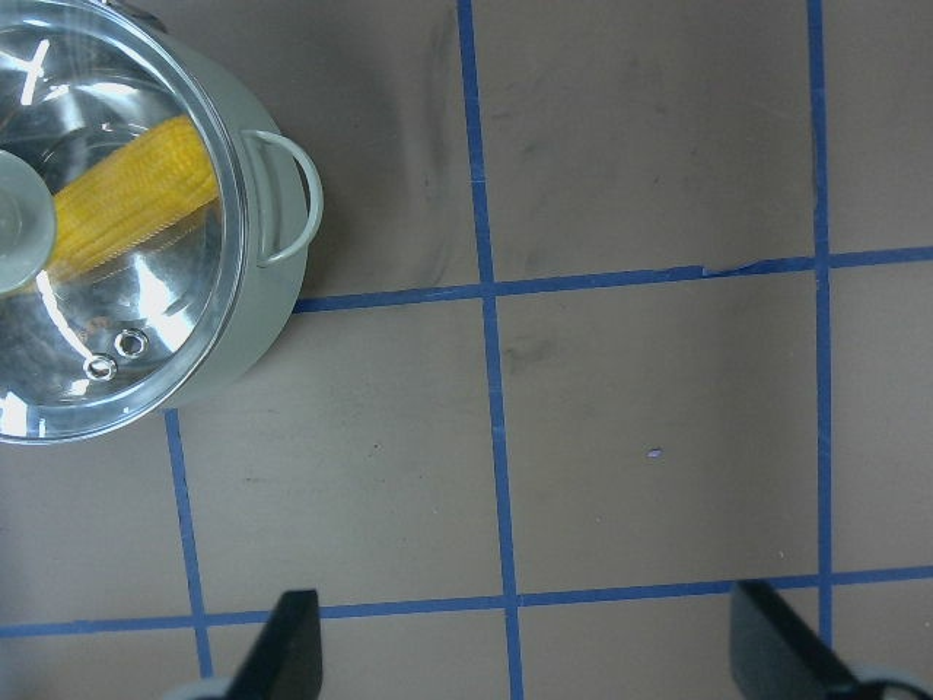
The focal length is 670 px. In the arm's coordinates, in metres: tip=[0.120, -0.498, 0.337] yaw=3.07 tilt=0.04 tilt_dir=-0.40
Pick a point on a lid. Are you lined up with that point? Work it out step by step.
Lid: pixel (121, 183)
Spot straight below the gripper: (506, 392)
Error right in the picture ≈ -0.224 m
Error up in the picture ≈ 0.140 m
Picture right, in the arm's axes = (cos(yaw), sin(yaw)) = (cos(3.07), sin(3.07)) = (-0.997, 0.072)
Picture up, in the arm's axes = (-sin(yaw), cos(yaw)) = (-0.072, -0.997)
Move = error right × picture right + error up × picture up = -0.224 × (-0.997, 0.072) + 0.140 × (-0.072, -0.997) = (0.213, -0.156) m
Goal = tip + move = (0.120, -0.498) + (0.213, -0.156) = (0.333, -0.654) m
Length of the move = √(0.213² + (-0.156)²) = 0.264 m
Lined up (within 0.02 m)? 0.264 ≥ 0.02, so no
